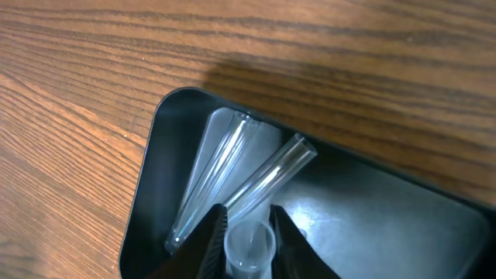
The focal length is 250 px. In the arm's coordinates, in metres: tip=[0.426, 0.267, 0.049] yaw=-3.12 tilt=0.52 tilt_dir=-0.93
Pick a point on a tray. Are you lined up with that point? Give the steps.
Tray: pixel (155, 147)
Where the gripper would land: (279, 184)
Error right in the image ≈ -0.064 m
Error up in the image ≈ 0.022 m
Image right, in the arm's axes = (cos(yaw), sin(yaw)) = (cos(-3.12), sin(-3.12)) = (-1.000, -0.022)
Image up, in the arm's axes = (-sin(yaw), cos(yaw)) = (0.022, -1.000)
Move = error right × image right + error up × image up = -0.064 × (-1.000, -0.022) + 0.022 × (0.022, -1.000) = (0.064, -0.021) m
Goal = tip + move = (0.426, 0.267) + (0.064, -0.021) = (0.490, 0.246) m
Distance to move = √(0.064² + (-0.021)²) = 0.067 m
Lined up (within 0.02 m)? 0.067 ≥ 0.02, so no
